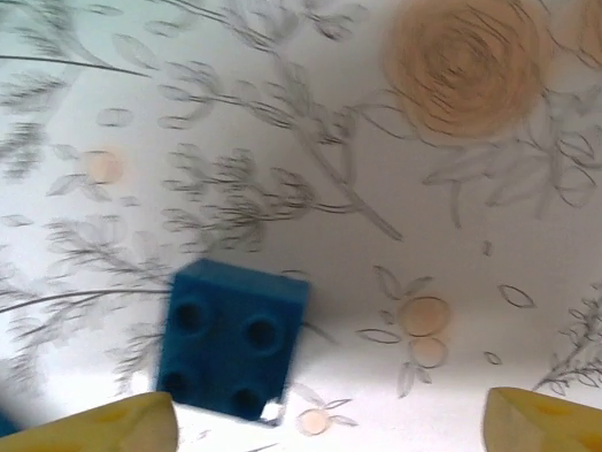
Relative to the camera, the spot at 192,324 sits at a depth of 10.2 cm.
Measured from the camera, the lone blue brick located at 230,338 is 10.1 cm away.
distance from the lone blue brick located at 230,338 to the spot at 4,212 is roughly 7.5 cm
